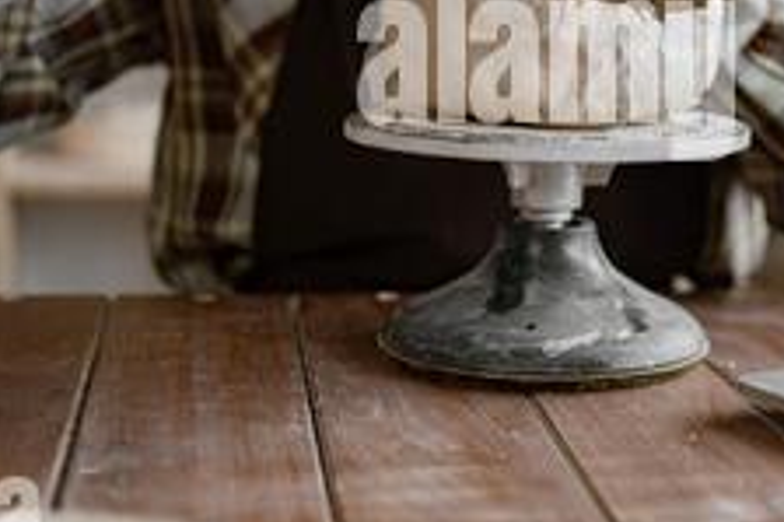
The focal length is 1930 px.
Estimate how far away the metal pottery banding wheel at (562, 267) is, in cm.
104.4
